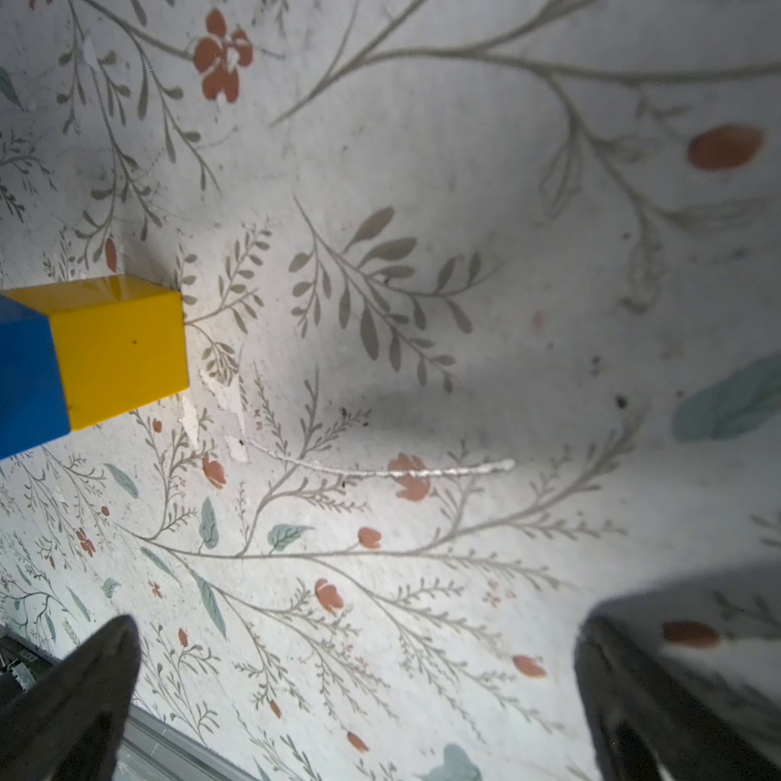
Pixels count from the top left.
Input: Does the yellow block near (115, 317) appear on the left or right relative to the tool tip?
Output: left
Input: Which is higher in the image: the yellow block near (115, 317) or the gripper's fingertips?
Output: The yellow block near (115, 317)
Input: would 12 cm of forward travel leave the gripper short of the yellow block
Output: Nope
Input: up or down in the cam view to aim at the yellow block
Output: up
